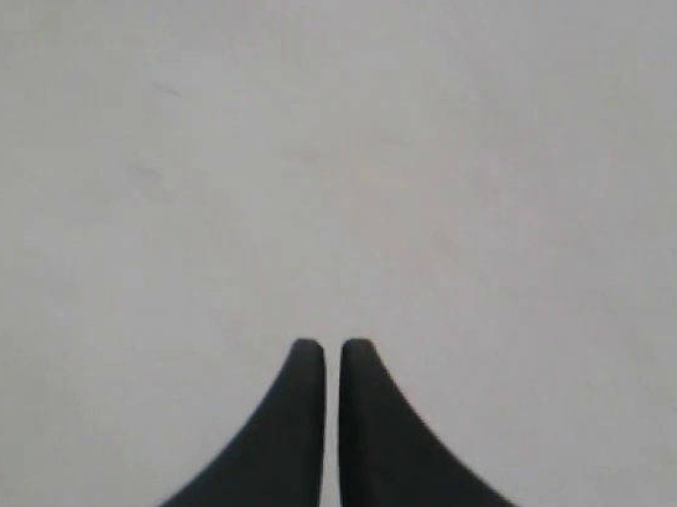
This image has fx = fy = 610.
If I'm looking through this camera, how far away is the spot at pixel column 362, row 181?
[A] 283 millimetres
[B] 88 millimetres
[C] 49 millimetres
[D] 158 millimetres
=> D
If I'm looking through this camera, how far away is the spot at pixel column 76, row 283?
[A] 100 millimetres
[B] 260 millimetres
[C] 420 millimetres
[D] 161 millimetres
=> D
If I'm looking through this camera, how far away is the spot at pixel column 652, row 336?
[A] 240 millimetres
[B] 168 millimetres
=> B
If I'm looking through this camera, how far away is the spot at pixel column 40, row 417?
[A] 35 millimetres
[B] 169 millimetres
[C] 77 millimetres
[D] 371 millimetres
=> B
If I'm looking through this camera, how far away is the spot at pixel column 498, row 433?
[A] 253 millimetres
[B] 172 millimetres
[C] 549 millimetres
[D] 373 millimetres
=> B
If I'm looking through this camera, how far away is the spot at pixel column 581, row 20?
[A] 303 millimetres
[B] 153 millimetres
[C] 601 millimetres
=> B
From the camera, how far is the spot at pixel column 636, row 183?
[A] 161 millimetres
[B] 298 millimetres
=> A
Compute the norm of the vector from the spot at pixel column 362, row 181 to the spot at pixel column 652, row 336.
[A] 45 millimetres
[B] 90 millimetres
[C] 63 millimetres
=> B
